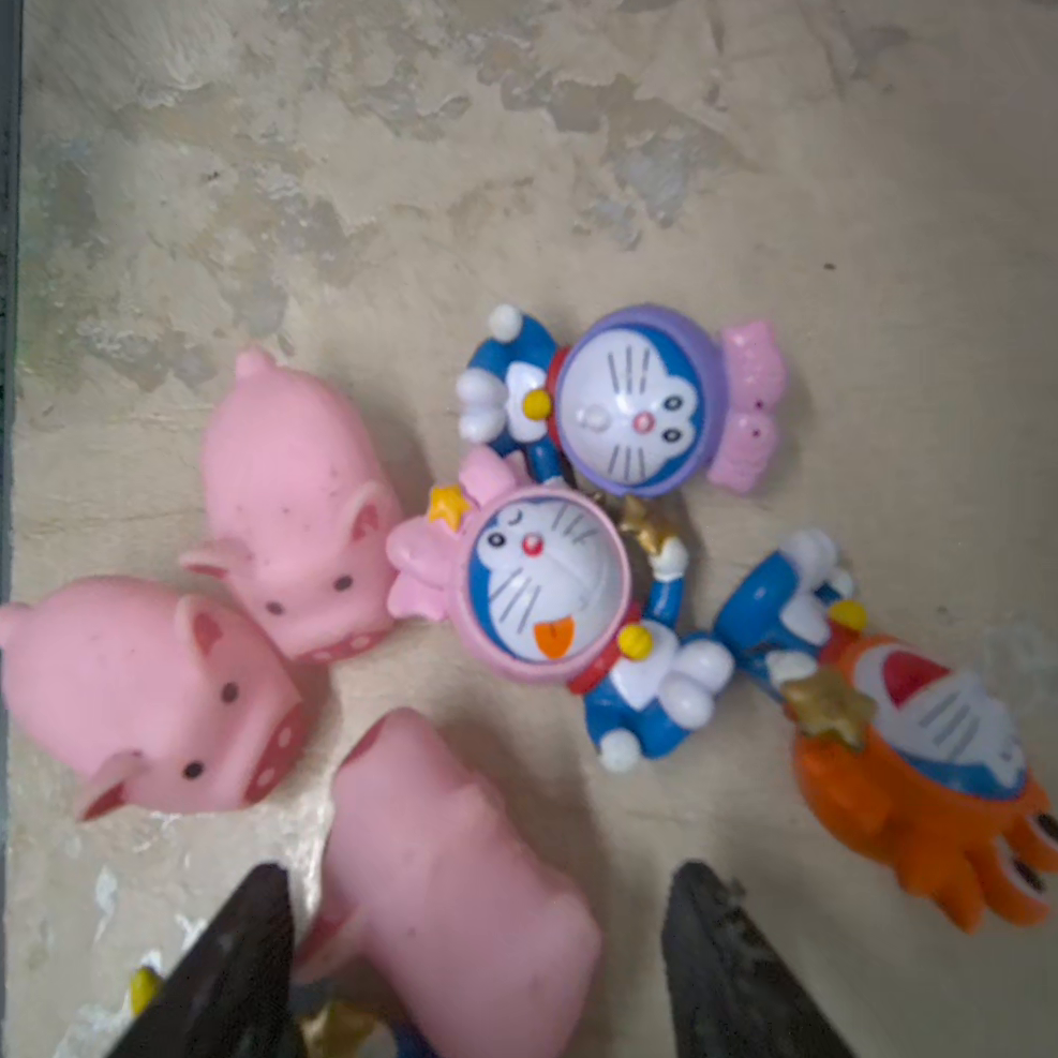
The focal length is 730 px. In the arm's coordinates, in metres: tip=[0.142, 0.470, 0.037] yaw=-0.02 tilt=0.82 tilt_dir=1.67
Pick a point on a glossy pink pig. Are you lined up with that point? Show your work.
Glossy pink pig: at (462, 939)
Where the gripper would land if lowered straight down: (474, 915)
Gap right in the image ≈ -0.001 m
Gap up in the image ≈ -0.002 m
Image right, in the arm's axes = (cos(yaw), sin(yaw)) = (cos(-0.02), sin(-0.02)) = (1.000, -0.020)
Image up, in the arm's axes = (-sin(yaw), cos(yaw)) = (0.020, 1.000)
Move = gap right × image right + gap up × image up = -0.001 × (1.000, -0.020) + (-0.002) × (0.020, 1.000) = (-0.001, -0.002) m
New position = tip + move = (0.142, 0.470) + (-0.001, -0.002) = (0.141, 0.468) m
Distance to move = √((-0.001)² + (-0.002)²) = 0.002 m
Lined up (within 0.02 m)? 0.002 < 0.02, so yes
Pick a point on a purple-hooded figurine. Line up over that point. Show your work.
Purple-hooded figurine: at (634, 403)
Where the gripper would land if lowered straight down: (474, 915)
Gap right in the image ≈ 0.025 m
Gap up in the image ≈ 0.066 m
Image right, in the arm's axes = (cos(yaw), sin(yaw)) = (cos(-0.02), sin(-0.02)) = (1.000, -0.020)
Image up, in the arm's axes = (-sin(yaw), cos(yaw)) = (0.020, 1.000)
Move = gap right × image right + gap up × image up = 0.025 × (1.000, -0.020) + 0.066 × (0.020, 1.000) = (0.026, 0.066) m
New position = tip + move = (0.142, 0.470) + (0.026, 0.066) = (0.168, 0.536) m
Distance to move = √(0.026² + 0.066²) = 0.071 m
Lined up to begin with (within 0.02 m)? 0.071 ≥ 0.02, so no
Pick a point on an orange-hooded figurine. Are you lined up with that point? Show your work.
Orange-hooded figurine: at (923, 760)
Where the gripper would land if lowered straight down: (474, 915)
Gap right in the image ≈ 0.057 m
Gap up in the image ≈ 0.018 m
Image right, in the arm's axes = (cos(yaw), sin(yaw)) = (cos(-0.02), sin(-0.02)) = (1.000, -0.020)
Image up, in the arm's axes = (-sin(yaw), cos(yaw)) = (0.020, 1.000)
Move = gap right × image right + gap up × image up = 0.057 × (1.000, -0.020) + 0.018 × (0.020, 1.000) = (0.057, 0.017) m
New position = tip + move = (0.142, 0.470) + (0.057, 0.017) = (0.199, 0.487) m
Distance to move = √(0.057² + 0.017²) = 0.059 m
Lined up (within 0.02 m)? 0.059 ≥ 0.02, so no
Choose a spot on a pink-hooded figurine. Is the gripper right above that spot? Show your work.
Pink-hooded figurine: at (539, 594)
Where the gripper would land if lowered straight down: (474, 915)
Gap right in the image ≈ 0.009 m
Gap up in the image ≈ 0.039 m
Image right, in the arm's axes = (cos(yaw), sin(yaw)) = (cos(-0.02), sin(-0.02)) = (1.000, -0.020)
Image up, in the arm's axes = (-sin(yaw), cos(yaw)) = (0.020, 1.000)
Move = gap right × image right + gap up × image up = 0.009 × (1.000, -0.020) + 0.039 × (0.020, 1.000) = (0.010, 0.039) m
New position = tip + move = (0.142, 0.470) + (0.010, 0.039) = (0.152, 0.509) m
Distance to move = √(0.010² + 0.039²) = 0.040 m
Lined up (within 0.02 m)? 0.040 ≥ 0.02, so no
